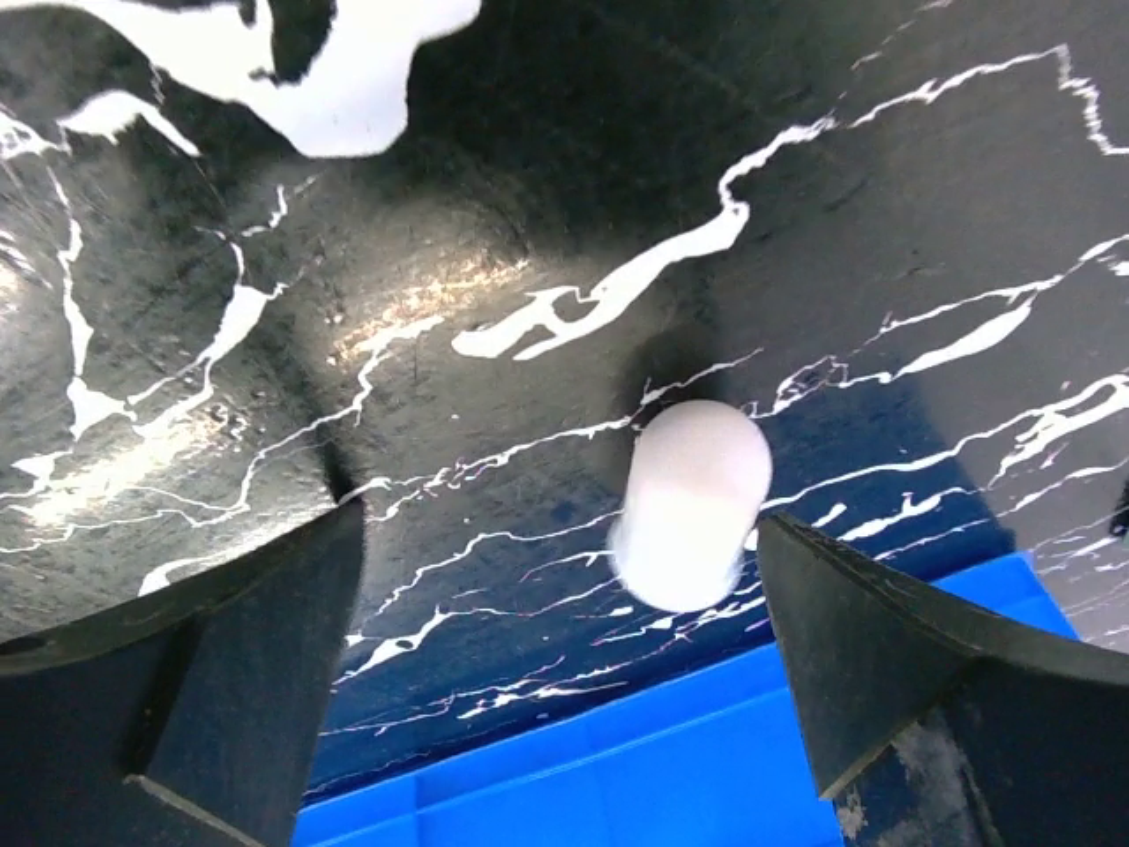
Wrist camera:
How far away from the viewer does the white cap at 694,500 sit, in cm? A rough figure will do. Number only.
13
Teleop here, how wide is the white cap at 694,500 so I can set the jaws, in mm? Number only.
26
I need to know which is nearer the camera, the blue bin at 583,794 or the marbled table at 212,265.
marbled table
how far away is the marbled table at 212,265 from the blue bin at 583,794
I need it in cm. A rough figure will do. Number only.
22
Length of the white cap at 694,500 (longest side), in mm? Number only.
44
